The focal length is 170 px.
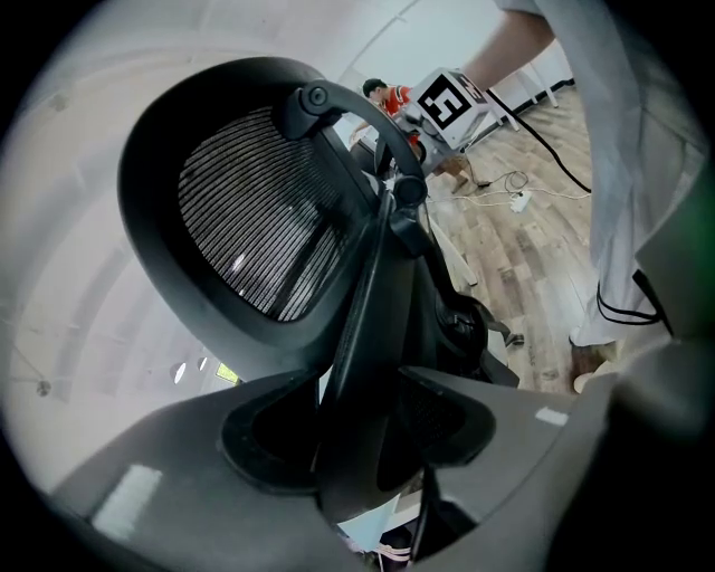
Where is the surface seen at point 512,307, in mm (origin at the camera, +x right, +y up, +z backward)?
(915, -132, -791)

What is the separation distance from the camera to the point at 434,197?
7.113ft

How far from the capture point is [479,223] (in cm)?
128.3

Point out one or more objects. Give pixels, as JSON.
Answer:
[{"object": "chair", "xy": [258, 213]}]

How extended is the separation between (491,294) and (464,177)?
1.778 meters

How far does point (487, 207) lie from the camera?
1269 mm

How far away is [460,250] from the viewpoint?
1346 mm

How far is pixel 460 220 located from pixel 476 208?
0.202 m

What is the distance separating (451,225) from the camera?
1596 mm

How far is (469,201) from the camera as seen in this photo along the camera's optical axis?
1.505 m

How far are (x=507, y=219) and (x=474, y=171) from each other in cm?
113.1

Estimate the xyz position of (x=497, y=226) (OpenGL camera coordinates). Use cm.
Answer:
(114.5, 48.8, -110.7)

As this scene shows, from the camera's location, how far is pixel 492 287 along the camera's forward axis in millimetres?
961

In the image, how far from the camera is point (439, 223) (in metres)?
1.788
